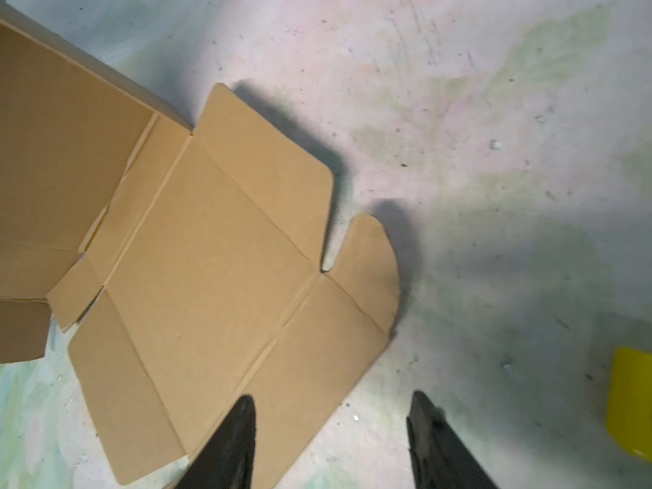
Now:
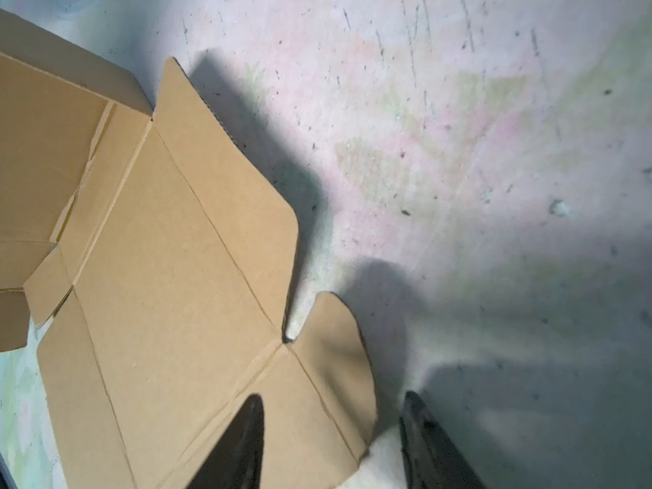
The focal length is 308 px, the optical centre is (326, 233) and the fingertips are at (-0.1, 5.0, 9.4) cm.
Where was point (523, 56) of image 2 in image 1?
[464, 66]
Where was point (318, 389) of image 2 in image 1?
[352, 296]
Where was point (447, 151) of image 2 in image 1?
[426, 123]
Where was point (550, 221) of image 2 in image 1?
[491, 153]
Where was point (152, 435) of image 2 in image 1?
[199, 390]
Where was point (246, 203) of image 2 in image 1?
[288, 173]
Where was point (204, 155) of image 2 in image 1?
[248, 147]
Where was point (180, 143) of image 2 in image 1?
[223, 145]
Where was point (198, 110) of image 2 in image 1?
[244, 113]
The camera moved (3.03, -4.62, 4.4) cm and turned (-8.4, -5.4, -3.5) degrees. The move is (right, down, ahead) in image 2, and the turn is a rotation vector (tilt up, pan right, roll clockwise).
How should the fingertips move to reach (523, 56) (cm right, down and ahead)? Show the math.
In image 1: (464, 66)
Lens distortion: small, but non-square pixels can throw off triangulation
Estimated depth ≈ 8.9 cm
Right of the camera ≈ 5.7 cm
Down from the camera ≈ -4.9 cm
Offset = (right, down, depth) − fingertips = (5.7, -4.9, 8.9) − (-0.1, 5.0, 9.4) = (5.8, -9.9, -0.5) cm
Between the fingers? no
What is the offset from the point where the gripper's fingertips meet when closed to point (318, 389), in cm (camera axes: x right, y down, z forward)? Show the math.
In image 1: (352, 296)
Lens distortion: small
Corrected for the turn = (352, 296) rotated by (8.4, 5.4, 3.5) degrees = (378, 253)
Shift in y = 253 − 389 = -136 px
Pixels from centre = 253 − 233 = 20 px
Depth = (focal length × move down − pixels from centre × move ahead) / shift = (308 × (-4.62) − 20 × 4.4) / (-136) = (-1422.96 − 88) / (-136) = -1510.96 / (-136) = 11.1 cm
Right of the camera ≈ -0.3 cm
Down from the camera ≈ 5.3 cm
Offset = (right, down, depth) − fingertips = (-0.3, 5.3, 11.1) − (-0.1, 5.0, 9.4) = (-0.2, 0.3, 1.7) cm
Between the fingers? maybe
